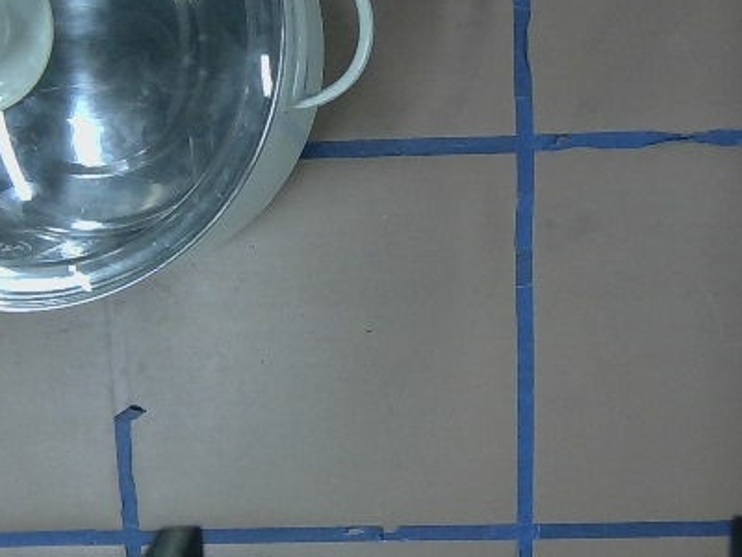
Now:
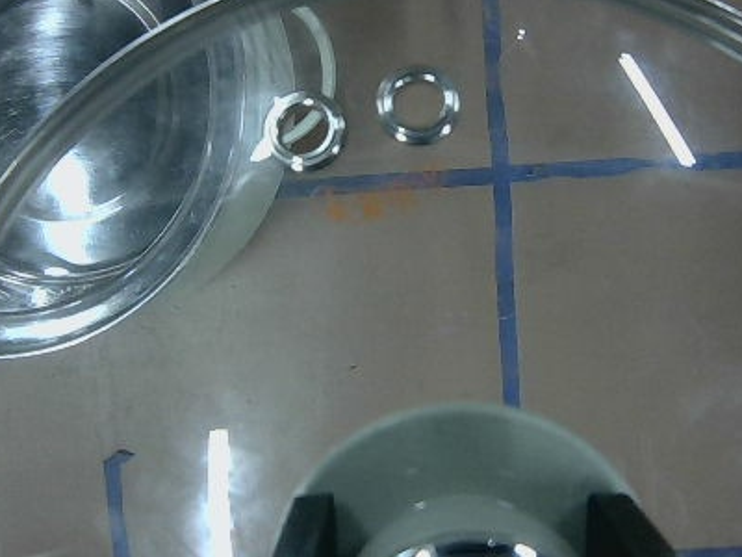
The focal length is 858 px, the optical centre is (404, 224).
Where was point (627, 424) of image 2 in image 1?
[640, 396]
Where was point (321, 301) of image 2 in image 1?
[340, 264]
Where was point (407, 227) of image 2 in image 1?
[429, 193]
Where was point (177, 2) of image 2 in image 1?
out of view
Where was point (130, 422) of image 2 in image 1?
[143, 379]
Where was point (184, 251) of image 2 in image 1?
[216, 204]
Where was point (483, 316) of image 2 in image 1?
[501, 284]
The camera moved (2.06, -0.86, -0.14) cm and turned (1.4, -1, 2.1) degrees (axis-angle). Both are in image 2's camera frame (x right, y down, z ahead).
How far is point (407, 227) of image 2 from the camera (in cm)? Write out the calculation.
In image 1: (429, 193)
Lens distortion: small
Without the rotation = (429, 193) rotated by (-1.4, 1, -2.1) degrees = (443, 213)
Parallax in x = 443 - 407 = 36 px
Pixels from centre = 443 - 404 = 39 px
Depth = (focal length * move right - pixels from centre * move ahead) / parallax = (858 * 2.06 - 39 * (-0.14)) / 36 = (1767.48 - (-5.46)) / 36 = 1772.94 / 36 = 49.2 cm
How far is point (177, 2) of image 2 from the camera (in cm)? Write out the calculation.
In image 1: out of view, so can't triangulate
Depth: about 43.3 cm
